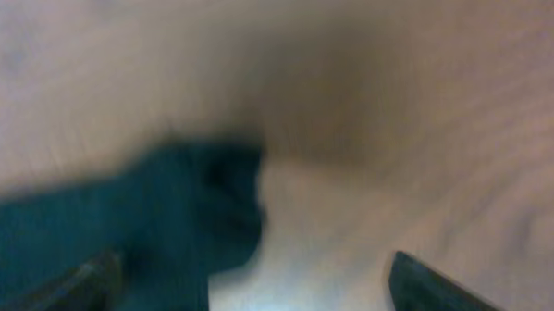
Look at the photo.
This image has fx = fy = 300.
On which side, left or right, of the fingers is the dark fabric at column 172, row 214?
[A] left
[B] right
A
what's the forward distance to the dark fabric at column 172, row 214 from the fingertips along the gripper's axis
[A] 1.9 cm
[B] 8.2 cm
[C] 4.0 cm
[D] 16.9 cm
B
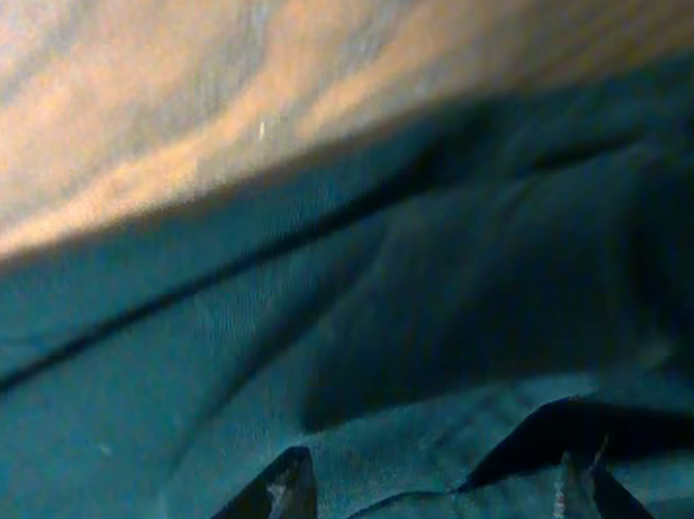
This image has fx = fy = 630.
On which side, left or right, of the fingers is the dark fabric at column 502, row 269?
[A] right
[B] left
A
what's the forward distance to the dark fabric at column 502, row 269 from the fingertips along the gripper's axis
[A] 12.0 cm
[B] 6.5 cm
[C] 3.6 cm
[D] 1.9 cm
C
